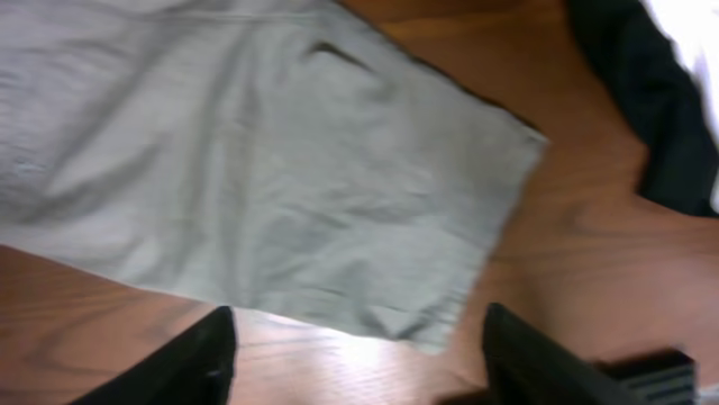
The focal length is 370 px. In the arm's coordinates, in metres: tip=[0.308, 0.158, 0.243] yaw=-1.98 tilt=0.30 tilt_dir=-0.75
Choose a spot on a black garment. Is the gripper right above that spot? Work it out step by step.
Black garment: at (625, 46)
Spot straight below the gripper: (330, 197)
Gap right in the image ≈ 0.273 m
Gap up in the image ≈ 0.141 m
Image right, in the arm's axes = (cos(yaw), sin(yaw)) = (cos(-1.98), sin(-1.98)) = (-0.398, -0.917)
Image up, in the arm's axes = (-sin(yaw), cos(yaw)) = (0.917, -0.398)
Move = gap right · image right + gap up · image up = 0.273 · (-0.398, -0.917) + 0.141 · (0.917, -0.398) = (0.021, -0.306) m
Target = tip + move = (0.308, 0.158) + (0.021, -0.306) = (0.329, -0.148) m
Distance to move = √(0.021² + (-0.306)²) = 0.307 m
Lined up (within 0.02 m)? 0.307 ≥ 0.02, so no
